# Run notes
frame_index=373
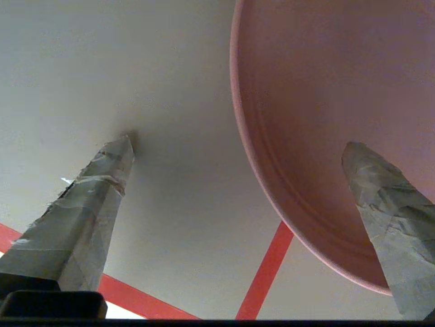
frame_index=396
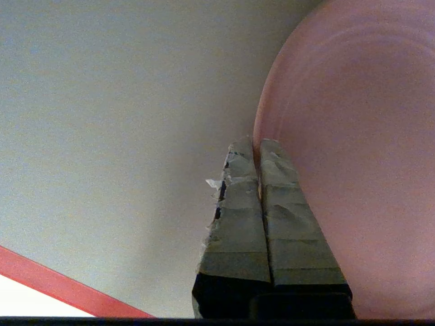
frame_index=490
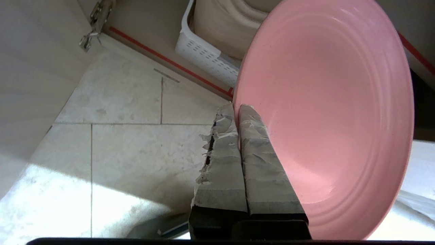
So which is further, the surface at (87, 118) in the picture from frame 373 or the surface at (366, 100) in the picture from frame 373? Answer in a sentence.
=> Between the surface at (87, 118) in the picture from frame 373 and the surface at (366, 100) in the picture from frame 373, the object deeper in the scene is the surface at (366, 100) in the picture from frame 373.
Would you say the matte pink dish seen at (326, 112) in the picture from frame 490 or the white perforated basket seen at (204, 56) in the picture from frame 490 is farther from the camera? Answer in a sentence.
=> Between the matte pink dish seen at (326, 112) in the picture from frame 490 and the white perforated basket seen at (204, 56) in the picture from frame 490, the one lying at greater depth is the white perforated basket.
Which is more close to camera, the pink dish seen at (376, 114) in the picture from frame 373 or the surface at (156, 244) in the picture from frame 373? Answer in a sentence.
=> Of the two, the pink dish seen at (376, 114) in the picture from frame 373 and the surface at (156, 244) in the picture from frame 373, the one nearest the camera is the surface at (156, 244) in the picture from frame 373.
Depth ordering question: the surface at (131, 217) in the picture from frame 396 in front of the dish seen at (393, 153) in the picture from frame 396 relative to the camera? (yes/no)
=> yes
